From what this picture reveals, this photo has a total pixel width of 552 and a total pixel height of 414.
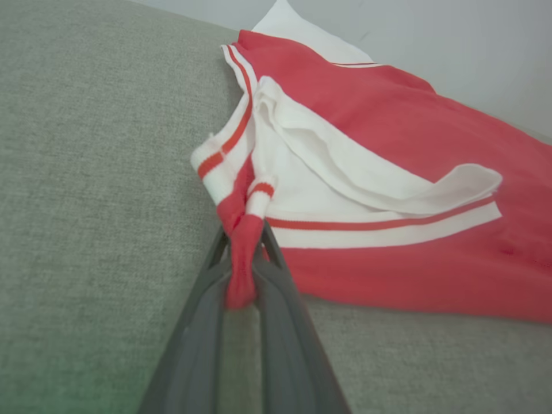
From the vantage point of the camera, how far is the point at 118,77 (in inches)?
6.07

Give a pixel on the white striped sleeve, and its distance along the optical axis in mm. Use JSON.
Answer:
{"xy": [360, 189], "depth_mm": 152}

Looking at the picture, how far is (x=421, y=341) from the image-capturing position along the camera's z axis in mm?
125

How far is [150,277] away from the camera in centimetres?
9.7

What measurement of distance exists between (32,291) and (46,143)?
0.225ft

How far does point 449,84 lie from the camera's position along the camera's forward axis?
57.6cm

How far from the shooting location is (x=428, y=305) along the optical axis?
13.7 cm

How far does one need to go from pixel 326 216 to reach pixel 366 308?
4.5 cm

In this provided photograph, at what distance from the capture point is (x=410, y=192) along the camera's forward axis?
165 mm

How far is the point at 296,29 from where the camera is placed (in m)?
0.294

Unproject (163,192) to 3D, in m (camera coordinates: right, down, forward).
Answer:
(-0.049, -0.007, 0.118)

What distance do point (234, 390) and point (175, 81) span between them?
16.9cm

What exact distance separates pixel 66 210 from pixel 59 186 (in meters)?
0.012

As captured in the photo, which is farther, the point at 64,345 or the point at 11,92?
the point at 11,92

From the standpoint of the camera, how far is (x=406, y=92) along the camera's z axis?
265 millimetres

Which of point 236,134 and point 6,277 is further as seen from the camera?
point 236,134

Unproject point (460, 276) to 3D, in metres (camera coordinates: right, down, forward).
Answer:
(0.090, 0.035, 0.145)

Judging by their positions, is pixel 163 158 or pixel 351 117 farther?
pixel 351 117
